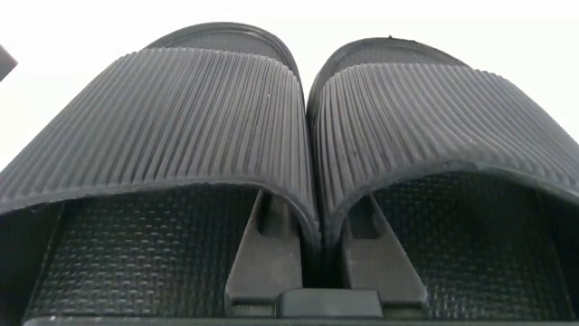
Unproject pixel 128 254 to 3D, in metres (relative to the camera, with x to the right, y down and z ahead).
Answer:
(-0.051, 0.031, 0.096)

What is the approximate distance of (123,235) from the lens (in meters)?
0.099

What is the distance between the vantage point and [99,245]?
0.096 metres

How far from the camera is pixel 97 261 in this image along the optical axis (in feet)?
0.305

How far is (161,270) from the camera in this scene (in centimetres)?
9.4

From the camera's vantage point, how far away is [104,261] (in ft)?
0.307

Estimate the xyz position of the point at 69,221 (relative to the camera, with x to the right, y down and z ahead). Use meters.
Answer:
(-0.073, 0.021, 0.098)

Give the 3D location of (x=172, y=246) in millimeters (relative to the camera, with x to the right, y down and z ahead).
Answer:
(-38, 29, 99)

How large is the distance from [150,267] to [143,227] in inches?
0.56

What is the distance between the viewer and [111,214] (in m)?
0.101

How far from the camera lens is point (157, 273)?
0.306ft

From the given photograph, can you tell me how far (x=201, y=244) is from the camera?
0.326 feet

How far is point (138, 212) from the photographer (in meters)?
0.103
